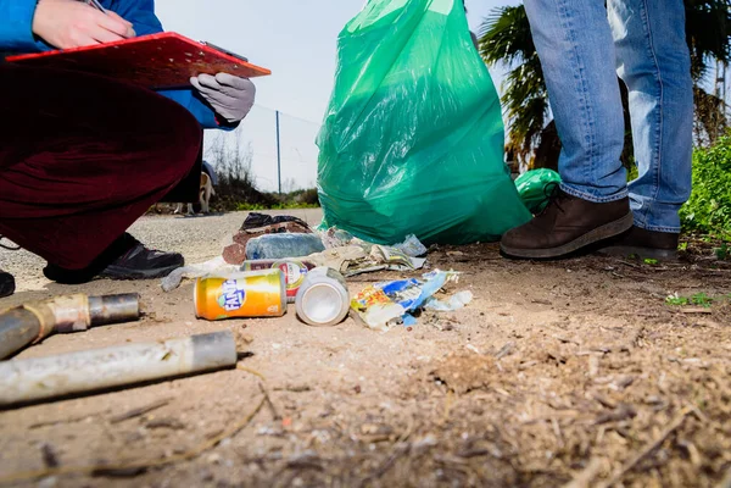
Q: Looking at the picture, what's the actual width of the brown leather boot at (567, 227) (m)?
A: approx. 0.108 m
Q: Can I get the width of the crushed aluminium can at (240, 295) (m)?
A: approx. 0.054 m
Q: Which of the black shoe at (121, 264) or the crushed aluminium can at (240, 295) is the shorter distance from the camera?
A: the crushed aluminium can
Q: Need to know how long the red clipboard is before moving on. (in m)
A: approx. 0.340 m
